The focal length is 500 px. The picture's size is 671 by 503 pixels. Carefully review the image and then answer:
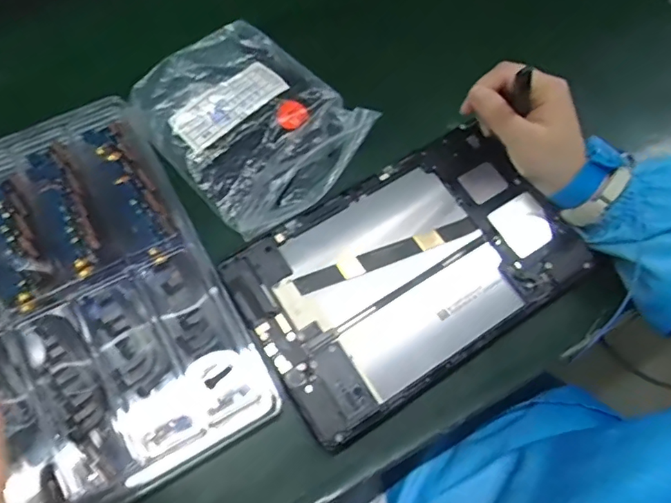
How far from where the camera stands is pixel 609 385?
1073 mm

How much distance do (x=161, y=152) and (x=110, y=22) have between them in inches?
50.92

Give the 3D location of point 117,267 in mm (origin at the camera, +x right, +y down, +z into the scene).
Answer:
(-153, 11, 354)

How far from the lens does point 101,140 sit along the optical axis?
1.267ft

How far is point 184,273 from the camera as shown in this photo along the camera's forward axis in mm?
355

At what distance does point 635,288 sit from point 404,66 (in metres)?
0.969

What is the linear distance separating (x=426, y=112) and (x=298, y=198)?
3.294 feet

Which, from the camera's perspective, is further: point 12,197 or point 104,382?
point 12,197

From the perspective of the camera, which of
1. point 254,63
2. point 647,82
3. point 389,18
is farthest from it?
point 389,18

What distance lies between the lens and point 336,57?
4.428ft

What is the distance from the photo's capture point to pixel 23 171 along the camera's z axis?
0.372 meters

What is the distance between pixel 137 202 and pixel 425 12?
838 millimetres

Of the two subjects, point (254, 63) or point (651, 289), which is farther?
point (254, 63)

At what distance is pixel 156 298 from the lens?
1.146 ft

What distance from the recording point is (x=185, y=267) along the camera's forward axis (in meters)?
0.356

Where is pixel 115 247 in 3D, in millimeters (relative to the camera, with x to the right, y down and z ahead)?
(-156, -3, 358)

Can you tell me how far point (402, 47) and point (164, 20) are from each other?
757mm

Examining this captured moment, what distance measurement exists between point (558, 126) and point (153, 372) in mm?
317

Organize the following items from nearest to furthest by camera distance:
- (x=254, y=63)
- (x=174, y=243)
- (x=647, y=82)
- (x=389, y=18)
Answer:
1. (x=174, y=243)
2. (x=254, y=63)
3. (x=647, y=82)
4. (x=389, y=18)

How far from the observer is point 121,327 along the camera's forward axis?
340mm

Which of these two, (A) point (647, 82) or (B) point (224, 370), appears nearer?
(B) point (224, 370)

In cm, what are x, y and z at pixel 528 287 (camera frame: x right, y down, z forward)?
(13.8, 2.6, 36.1)

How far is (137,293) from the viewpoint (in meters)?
0.348
